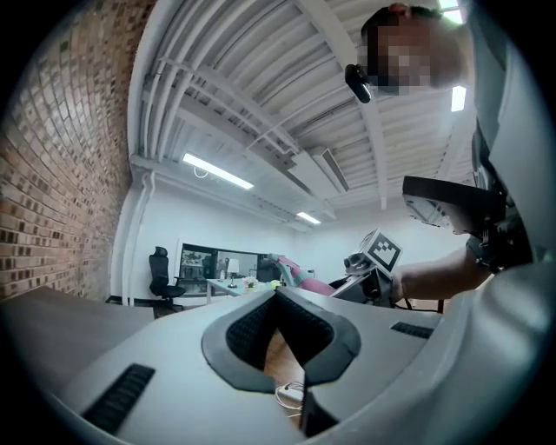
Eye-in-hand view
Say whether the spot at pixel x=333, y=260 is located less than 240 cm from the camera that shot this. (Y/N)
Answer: N
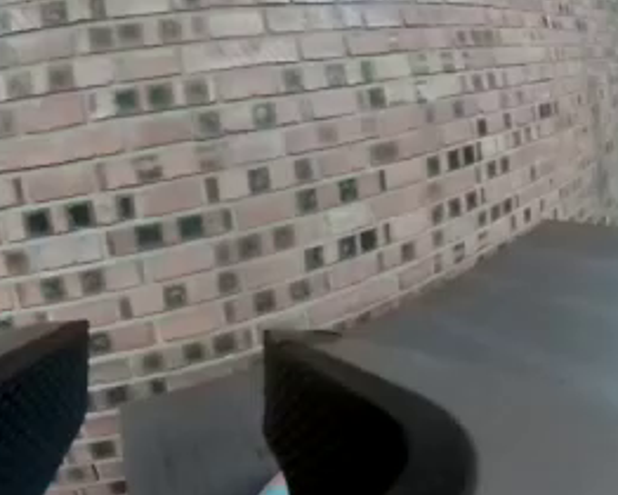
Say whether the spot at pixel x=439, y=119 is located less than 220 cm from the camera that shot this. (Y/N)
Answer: Y
